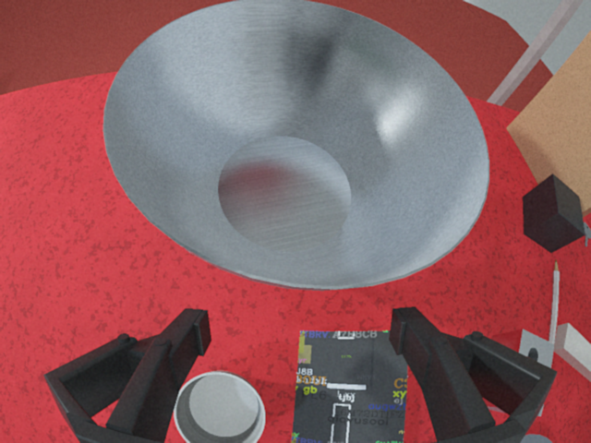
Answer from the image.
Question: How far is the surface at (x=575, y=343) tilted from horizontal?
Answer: Approx. 0 degrees.

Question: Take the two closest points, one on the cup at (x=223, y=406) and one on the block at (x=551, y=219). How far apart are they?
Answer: Approx. 29.6 cm.

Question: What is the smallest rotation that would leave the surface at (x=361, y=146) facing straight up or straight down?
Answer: Approx. 58 degrees.

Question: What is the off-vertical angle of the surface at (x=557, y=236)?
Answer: Approx. 0 degrees.

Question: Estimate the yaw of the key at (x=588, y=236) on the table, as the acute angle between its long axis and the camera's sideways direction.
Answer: Approx. 49 degrees.

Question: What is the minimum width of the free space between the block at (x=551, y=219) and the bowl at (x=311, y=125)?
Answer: Approx. 16.2 cm.

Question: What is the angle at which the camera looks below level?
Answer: Approx. 63 degrees.

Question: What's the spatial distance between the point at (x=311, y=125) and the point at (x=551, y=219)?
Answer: Approx. 25.2 cm.

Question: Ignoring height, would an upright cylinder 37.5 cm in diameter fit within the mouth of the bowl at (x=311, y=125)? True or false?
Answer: False.

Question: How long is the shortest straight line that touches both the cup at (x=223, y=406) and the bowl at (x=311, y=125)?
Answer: Approx. 5.5 cm.

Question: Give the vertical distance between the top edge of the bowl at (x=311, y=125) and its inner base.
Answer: Approx. 10.4 cm.

